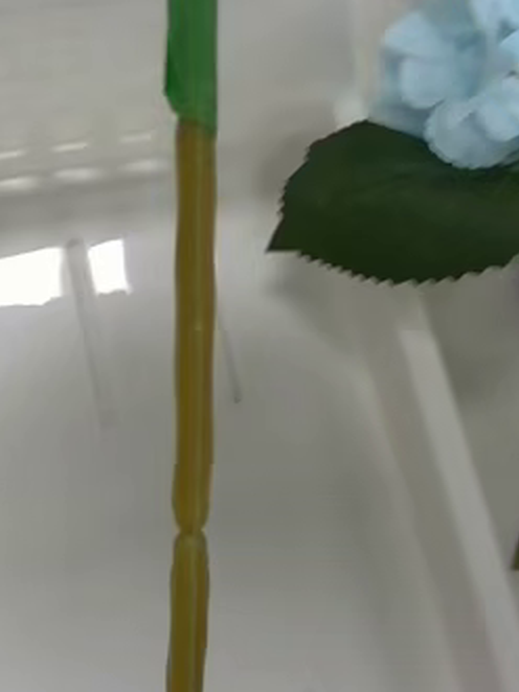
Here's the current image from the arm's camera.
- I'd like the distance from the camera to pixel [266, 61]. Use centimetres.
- ~29.2 cm
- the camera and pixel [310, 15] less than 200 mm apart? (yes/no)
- no
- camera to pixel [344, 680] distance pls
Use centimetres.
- ~29.1 cm
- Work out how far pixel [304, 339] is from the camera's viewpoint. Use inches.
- ~12.7 in
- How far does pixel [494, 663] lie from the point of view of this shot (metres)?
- ~0.278 m
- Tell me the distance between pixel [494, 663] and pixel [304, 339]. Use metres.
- ~0.130 m
